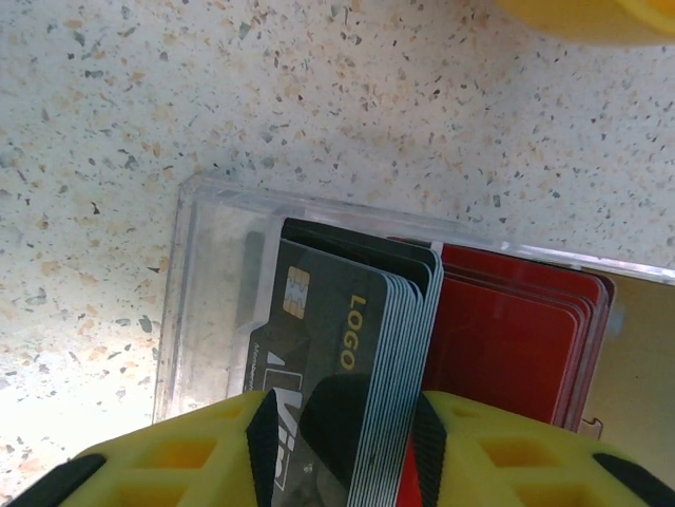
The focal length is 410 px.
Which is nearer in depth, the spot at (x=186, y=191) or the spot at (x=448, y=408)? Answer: the spot at (x=448, y=408)
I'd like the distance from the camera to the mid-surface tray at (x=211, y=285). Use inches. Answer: around 4.8 inches
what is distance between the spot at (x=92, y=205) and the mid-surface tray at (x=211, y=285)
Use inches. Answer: around 1.5 inches
